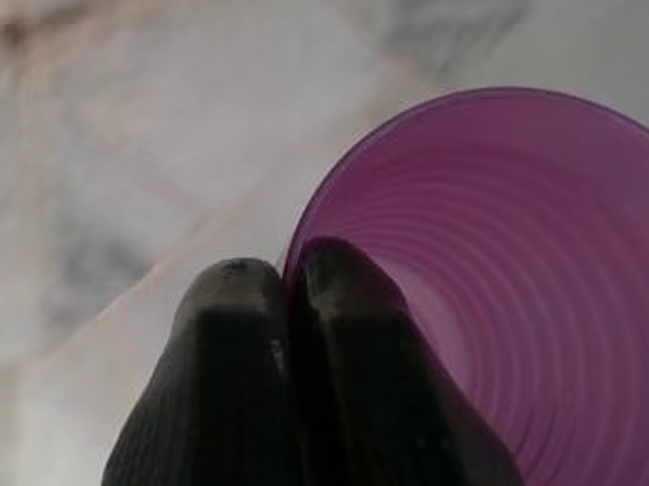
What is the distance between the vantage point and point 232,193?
2.382 feet

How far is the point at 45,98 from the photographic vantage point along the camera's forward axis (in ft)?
2.392

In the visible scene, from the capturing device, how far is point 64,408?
2.241ft

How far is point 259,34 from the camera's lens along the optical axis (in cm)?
77.8

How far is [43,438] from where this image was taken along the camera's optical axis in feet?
2.231

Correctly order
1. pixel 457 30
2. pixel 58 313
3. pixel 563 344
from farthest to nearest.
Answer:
pixel 457 30
pixel 58 313
pixel 563 344

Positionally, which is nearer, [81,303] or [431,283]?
[431,283]

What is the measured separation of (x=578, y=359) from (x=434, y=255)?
0.099ft

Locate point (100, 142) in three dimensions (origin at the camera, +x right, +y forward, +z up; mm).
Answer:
(-219, 721, 98)

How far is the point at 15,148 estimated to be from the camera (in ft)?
2.345

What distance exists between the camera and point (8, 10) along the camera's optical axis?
2.456ft

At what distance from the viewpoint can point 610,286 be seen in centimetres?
13.1

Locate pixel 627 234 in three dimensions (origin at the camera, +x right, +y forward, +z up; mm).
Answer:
(47, 125, 1)

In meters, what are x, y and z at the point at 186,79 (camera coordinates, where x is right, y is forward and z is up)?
(-0.139, 0.751, 0.165)

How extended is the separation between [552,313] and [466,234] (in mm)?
20

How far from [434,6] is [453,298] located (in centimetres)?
71.9

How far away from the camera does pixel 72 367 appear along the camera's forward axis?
2.252 ft

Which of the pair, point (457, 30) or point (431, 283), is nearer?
point (431, 283)

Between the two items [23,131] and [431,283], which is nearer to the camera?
[431,283]

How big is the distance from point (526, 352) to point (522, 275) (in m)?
0.014

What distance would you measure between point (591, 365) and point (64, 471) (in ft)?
2.113

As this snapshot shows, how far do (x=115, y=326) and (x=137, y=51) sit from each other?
0.916ft

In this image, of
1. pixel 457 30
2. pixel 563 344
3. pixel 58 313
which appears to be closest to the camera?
pixel 563 344
